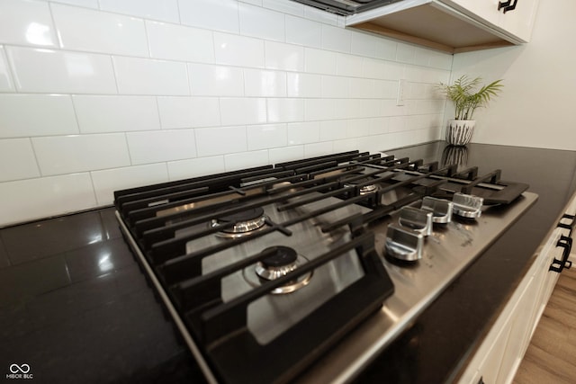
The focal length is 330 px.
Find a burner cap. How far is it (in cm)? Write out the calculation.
Pixel: (242, 216)
Opposite edges: (218, 220), (263, 211)
Size in pixels = sqrt((263 - 218)^2 + (220 - 211)^2) = 46 px
Actual size: about 7.5 cm
Depth = focal length * actual size / size in pixels = 330 * 7.5 / 46 = 53.8 cm
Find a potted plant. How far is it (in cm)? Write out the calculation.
Pixel: (467, 106)
Opposite edges: (451, 144), (479, 77)
Size in pixels = sqrt((479 - 451)^2 + (144 - 77)^2) = 73 px
Actual size: about 30.4 cm
Depth = focal length * actual size / size in pixels = 330 * 30.4 / 73 = 137.4 cm
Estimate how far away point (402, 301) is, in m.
0.36
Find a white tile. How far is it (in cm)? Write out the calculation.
Pixel: (61, 71)
Opposite edges: (11, 65), (113, 77)
Size in pixels = sqrt((113 - 11)^2 + (77 - 65)^2) = 103 px
Actual size: about 18.4 cm
Depth = focal length * actual size / size in pixels = 330 * 18.4 / 103 = 59.0 cm
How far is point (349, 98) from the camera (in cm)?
105.0
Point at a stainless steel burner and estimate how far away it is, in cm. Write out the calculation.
Pixel: (278, 270)
Opposite edges: (244, 272), (312, 272)
Size in pixels = 312 - 244 = 68 px
Actual size: about 8.3 cm
Depth = focal length * actual size / size in pixels = 330 * 8.3 / 68 = 40.3 cm
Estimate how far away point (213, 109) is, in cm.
75.6
